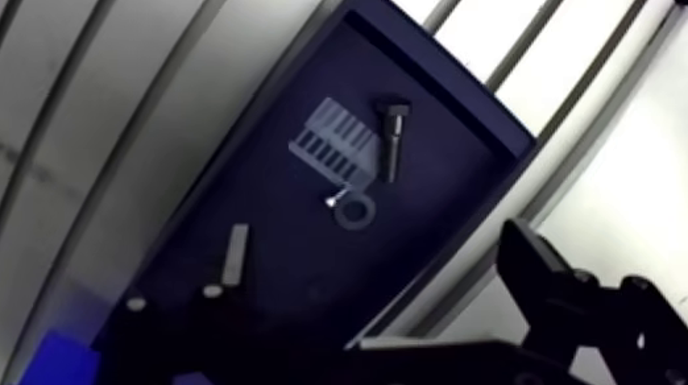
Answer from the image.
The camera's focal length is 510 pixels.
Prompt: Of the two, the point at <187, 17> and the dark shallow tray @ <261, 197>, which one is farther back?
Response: The dark shallow tray @ <261, 197> sits farther back.

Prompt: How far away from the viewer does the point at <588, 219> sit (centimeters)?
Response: 30.5 cm.

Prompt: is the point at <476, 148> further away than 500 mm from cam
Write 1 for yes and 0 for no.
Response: 0

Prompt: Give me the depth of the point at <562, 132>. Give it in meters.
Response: Depth: 0.294 m.

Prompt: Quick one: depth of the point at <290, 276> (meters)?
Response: Somewhere near 0.300 m.

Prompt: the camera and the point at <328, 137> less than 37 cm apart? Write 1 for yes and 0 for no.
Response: 1

